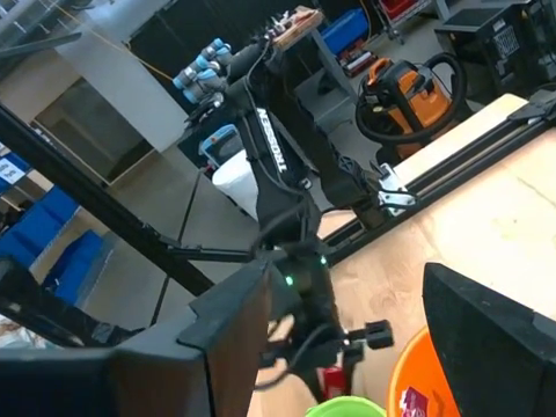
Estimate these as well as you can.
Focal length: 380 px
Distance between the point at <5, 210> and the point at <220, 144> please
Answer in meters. Approx. 2.37m
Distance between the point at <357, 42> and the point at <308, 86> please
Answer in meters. Approx. 0.81m
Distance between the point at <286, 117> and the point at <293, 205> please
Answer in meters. Approx. 0.19m
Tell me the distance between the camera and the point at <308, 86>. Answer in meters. Approx. 3.35m
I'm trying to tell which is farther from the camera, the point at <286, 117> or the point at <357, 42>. The point at <357, 42>
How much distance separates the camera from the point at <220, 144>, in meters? Approx. 2.69m
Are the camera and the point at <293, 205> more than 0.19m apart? Yes
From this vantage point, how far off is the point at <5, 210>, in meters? Approx. 3.69m
